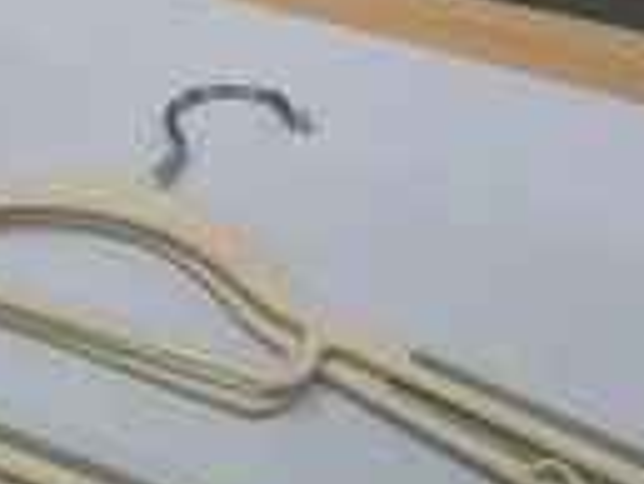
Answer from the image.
What is the Euclidean distance between the spot at pixel (601, 431) and the spot at pixel (356, 222) (millimetres)? Format: JSON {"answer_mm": 104}
Which lies at the greater depth: the spot at pixel (556, 187) or the spot at pixel (346, 336)? Format: JSON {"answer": "spot at pixel (556, 187)"}
Where along the depth axis is the spot at pixel (97, 381), counting from the camera (millimetres)? Format: JSON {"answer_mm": 309}
Estimate how far from the lens the spot at pixel (601, 431) is. Give it in millimetres. Format: JSON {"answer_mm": 312}
what depth is the spot at pixel (356, 321) at
Give it in millimetres. Format: JSON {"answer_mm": 336}
Say the depth of the spot at pixel (147, 326). Give it in millimetres. Format: JSON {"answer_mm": 328}
Guess how far the spot at pixel (356, 222) is from the lens. Give it in millimetres. Format: JSON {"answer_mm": 375}
